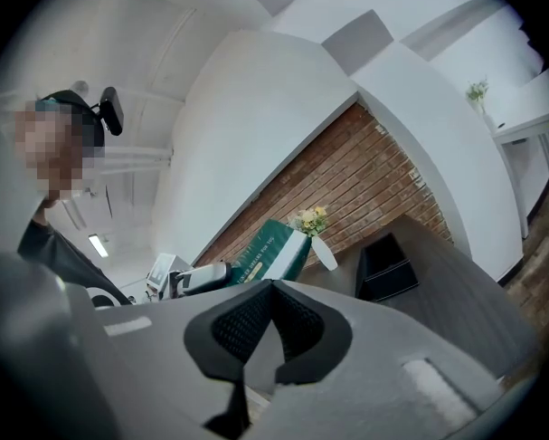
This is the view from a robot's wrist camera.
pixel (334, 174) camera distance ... 0.743 m
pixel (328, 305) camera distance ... 0.069 m
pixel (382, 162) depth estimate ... 0.592 m
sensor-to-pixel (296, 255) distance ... 0.152 m
